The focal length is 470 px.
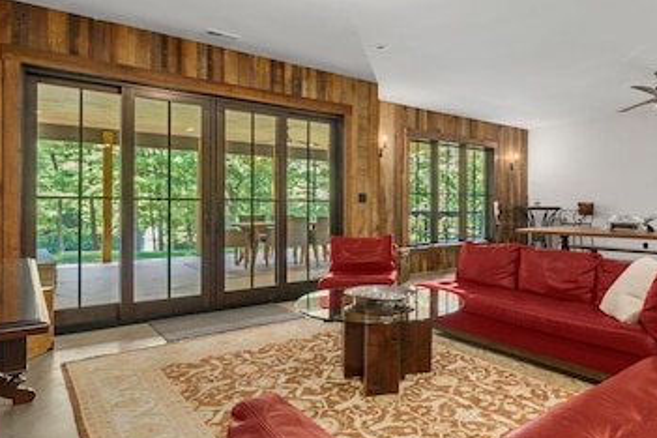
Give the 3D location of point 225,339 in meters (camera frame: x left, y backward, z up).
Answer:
(0.76, -4.00, -0.95)

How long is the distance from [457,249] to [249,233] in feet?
13.2

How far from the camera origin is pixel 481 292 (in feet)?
11.7

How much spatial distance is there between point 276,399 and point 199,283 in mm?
4335

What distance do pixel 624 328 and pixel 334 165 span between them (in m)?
3.91

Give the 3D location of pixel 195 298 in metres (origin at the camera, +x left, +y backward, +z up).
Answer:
(1.24, -5.01, -0.77)

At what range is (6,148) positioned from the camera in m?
4.19

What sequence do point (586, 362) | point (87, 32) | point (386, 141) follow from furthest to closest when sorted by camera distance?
point (386, 141) > point (87, 32) > point (586, 362)

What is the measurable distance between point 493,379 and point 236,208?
3.25m

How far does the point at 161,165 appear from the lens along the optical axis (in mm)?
4804

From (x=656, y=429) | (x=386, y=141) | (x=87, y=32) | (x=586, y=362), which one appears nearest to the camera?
(x=656, y=429)

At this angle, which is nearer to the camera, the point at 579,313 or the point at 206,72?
the point at 579,313

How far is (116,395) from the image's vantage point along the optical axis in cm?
302

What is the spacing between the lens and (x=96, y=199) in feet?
15.1

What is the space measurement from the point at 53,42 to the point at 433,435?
4215 mm

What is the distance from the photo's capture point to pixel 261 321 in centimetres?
455

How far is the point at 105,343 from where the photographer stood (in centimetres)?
413

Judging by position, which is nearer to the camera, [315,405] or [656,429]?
[656,429]

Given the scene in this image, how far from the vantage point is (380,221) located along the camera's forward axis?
6354 millimetres

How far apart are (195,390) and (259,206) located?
2.56 meters

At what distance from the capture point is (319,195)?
570 centimetres

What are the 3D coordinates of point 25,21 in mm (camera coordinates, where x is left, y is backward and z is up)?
(2324, -4209, 1584)

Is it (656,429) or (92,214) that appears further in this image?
(92,214)
